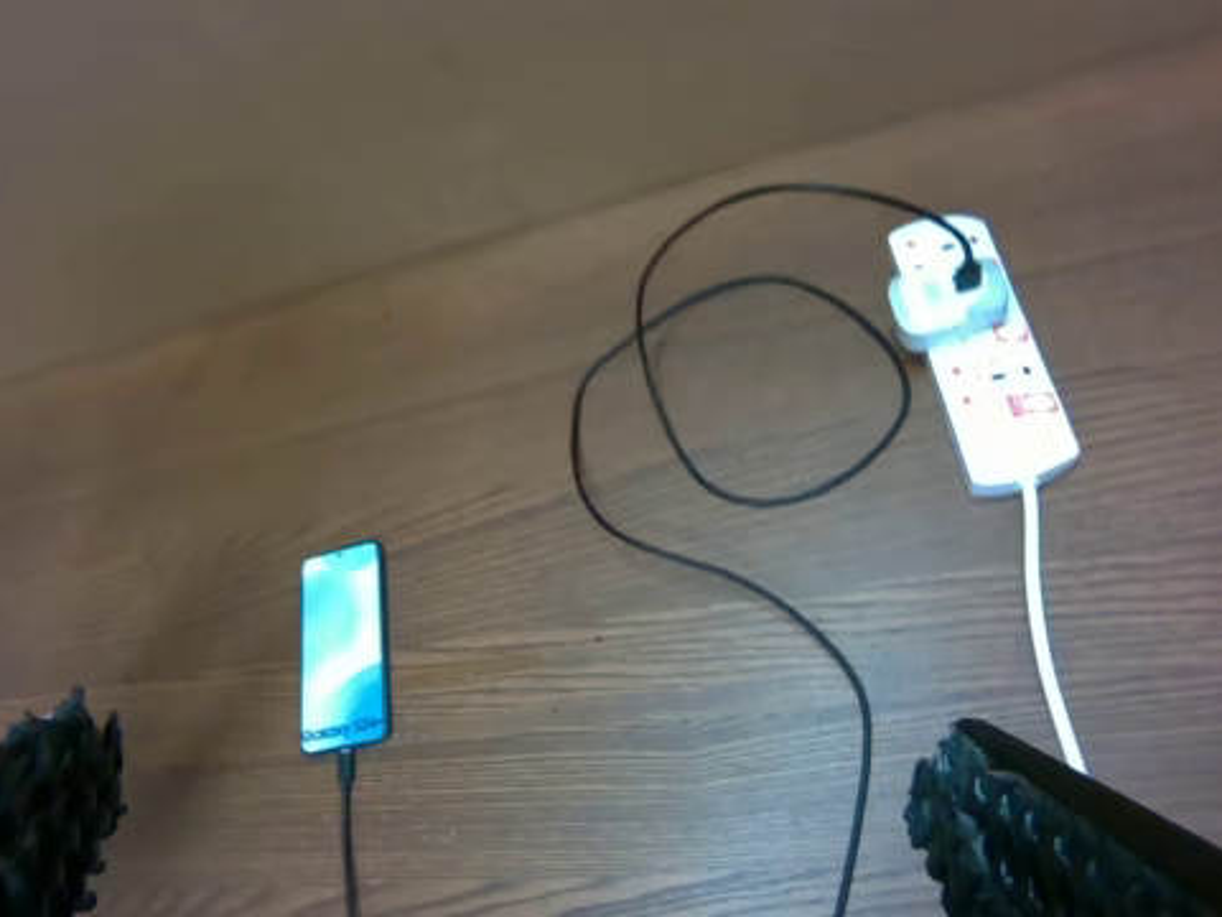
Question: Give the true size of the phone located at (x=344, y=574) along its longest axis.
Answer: approximately 15.8cm

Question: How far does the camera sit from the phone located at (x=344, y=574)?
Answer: approximately 67.3cm

